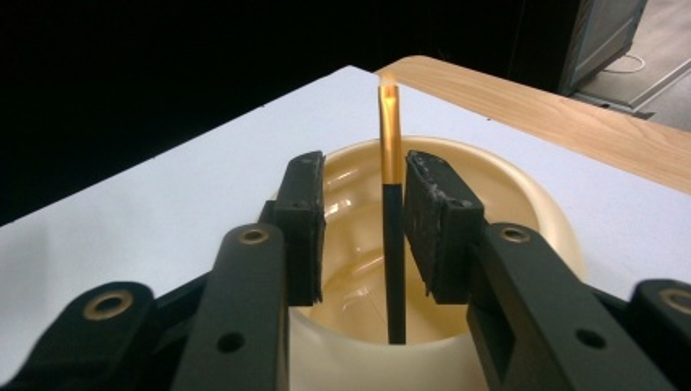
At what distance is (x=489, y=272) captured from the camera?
0.226 ft

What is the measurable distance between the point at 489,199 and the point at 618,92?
5.801 ft

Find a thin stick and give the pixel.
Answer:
(393, 237)

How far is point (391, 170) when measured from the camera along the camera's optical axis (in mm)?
111

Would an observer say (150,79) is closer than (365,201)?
No

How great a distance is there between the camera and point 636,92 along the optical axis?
4.689 ft

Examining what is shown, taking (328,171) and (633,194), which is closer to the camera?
(328,171)

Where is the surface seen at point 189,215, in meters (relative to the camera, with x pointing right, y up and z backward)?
(-0.122, -0.016, -0.279)

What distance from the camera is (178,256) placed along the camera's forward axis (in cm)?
24.8

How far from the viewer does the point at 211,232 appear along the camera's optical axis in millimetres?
261

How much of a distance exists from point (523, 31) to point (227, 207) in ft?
4.034

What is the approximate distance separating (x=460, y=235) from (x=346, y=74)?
1.236 ft

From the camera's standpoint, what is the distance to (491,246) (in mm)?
69

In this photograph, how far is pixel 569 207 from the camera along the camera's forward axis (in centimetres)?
21.9

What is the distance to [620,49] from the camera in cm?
153.0

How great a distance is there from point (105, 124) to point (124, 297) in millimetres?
671

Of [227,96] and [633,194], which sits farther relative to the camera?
[227,96]

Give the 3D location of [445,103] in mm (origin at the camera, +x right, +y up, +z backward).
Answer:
(95, 87, -334)
